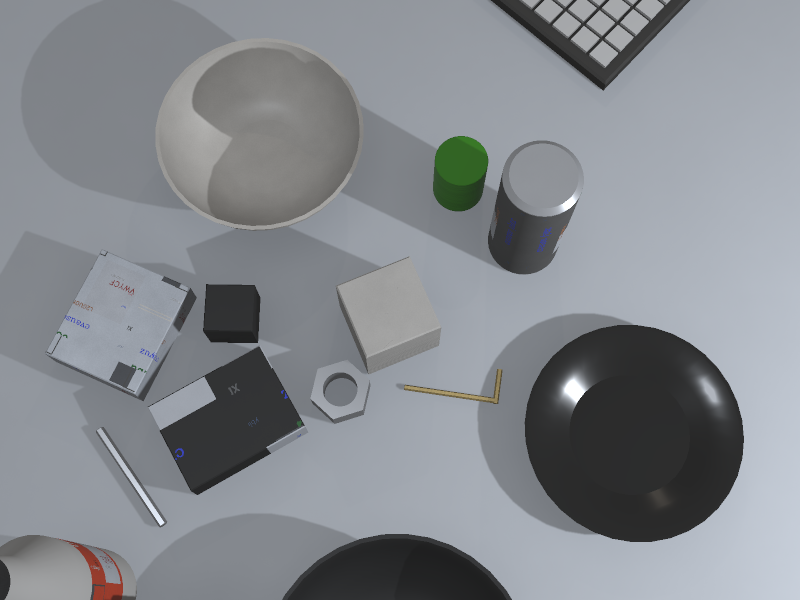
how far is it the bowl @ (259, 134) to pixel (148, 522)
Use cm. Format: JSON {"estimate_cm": 30.6}
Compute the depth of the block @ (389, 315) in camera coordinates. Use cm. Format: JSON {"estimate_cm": 76.5}
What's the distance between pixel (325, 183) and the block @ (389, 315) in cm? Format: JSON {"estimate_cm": 13.2}
